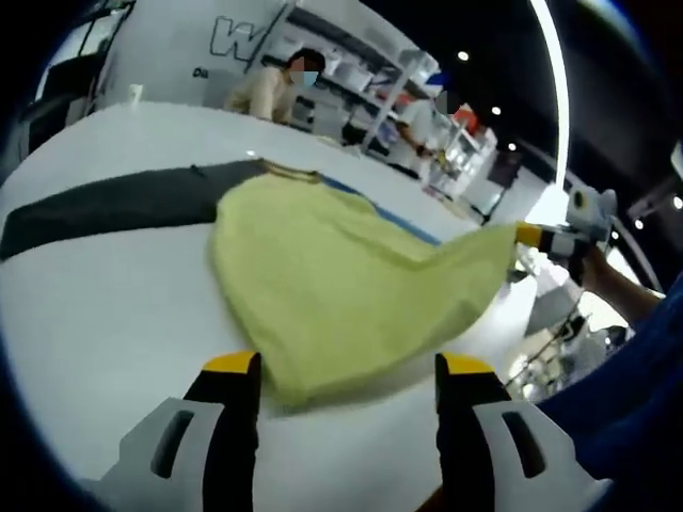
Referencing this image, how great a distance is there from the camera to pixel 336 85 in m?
2.35

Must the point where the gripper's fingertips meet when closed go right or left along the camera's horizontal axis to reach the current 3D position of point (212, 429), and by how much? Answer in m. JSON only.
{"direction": "left", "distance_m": 0.036}

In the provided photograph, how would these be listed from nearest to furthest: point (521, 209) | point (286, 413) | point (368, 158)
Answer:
point (286, 413) < point (368, 158) < point (521, 209)

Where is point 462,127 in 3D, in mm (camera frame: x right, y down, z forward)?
(1922, -2152, 2975)

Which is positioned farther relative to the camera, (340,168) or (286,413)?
(340,168)

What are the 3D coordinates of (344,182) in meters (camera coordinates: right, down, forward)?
(-0.007, -0.192, 0.569)

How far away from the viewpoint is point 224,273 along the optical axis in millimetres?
173

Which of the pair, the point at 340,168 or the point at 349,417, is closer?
the point at 349,417

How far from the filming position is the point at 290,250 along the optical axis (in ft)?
0.78

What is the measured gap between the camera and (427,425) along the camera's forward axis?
0.479ft

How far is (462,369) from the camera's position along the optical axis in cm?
8.6

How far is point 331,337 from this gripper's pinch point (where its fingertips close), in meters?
0.05

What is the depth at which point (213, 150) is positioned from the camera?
0.36 meters

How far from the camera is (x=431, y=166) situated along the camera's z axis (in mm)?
1685

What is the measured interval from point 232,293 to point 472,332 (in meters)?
0.33

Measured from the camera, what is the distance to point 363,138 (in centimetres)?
249.9

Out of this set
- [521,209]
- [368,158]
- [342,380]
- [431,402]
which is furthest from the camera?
[521,209]

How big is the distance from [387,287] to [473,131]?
5184 mm

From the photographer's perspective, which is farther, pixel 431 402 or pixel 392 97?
pixel 392 97

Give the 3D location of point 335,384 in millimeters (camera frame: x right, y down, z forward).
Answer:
(-8, 89, 142)

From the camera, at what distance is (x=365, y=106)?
2.69 meters

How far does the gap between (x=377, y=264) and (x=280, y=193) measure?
181 millimetres

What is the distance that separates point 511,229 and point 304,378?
281 mm

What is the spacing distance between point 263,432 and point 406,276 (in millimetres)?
243

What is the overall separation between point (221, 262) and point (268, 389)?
4.56 inches

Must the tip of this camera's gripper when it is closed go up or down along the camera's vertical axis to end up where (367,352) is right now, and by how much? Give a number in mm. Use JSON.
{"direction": "down", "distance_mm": 28}

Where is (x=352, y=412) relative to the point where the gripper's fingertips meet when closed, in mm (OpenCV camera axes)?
(7, 61, 11)
